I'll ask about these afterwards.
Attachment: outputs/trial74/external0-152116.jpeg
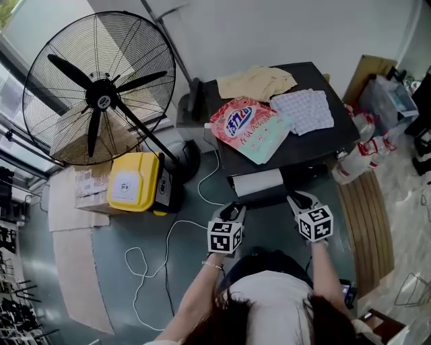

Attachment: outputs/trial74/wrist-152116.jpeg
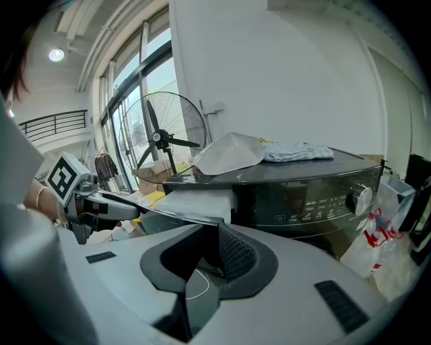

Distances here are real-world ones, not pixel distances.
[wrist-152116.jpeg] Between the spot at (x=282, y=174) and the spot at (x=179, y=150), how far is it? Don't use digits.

ninety-eight centimetres

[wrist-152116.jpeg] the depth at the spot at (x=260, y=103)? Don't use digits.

sixty-eight centimetres

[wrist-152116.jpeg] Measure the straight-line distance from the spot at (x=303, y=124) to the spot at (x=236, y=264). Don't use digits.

one hundred one centimetres

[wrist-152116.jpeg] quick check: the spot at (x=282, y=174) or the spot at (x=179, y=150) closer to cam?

the spot at (x=282, y=174)

